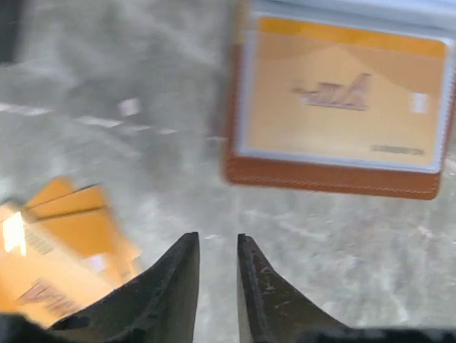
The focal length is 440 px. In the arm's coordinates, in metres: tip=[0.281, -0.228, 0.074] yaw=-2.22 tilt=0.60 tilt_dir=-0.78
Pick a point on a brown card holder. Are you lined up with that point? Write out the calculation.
Brown card holder: pixel (250, 170)
Spot straight below the gripper: (211, 191)
Offset right in the image: about 0.016 m
Offset up in the image: about 0.016 m
Image right, in the arm's axes = (cos(yaw), sin(yaw)) = (cos(-2.22), sin(-2.22)) = (-0.605, -0.797)
Image up, in the arm's axes = (-sin(yaw), cos(yaw)) = (0.797, -0.605)
Move = offset right * image right + offset up * image up = 0.016 * (-0.605, -0.797) + 0.016 * (0.797, -0.605) = (0.003, -0.022) m
Target = tip + move = (0.281, -0.228) + (0.003, -0.022) = (0.284, -0.250) m
Distance to move = sqrt(0.003^2 + (-0.022)^2) = 0.022 m
Lined up (within 0.02 m)? 0.022 >= 0.02, so no
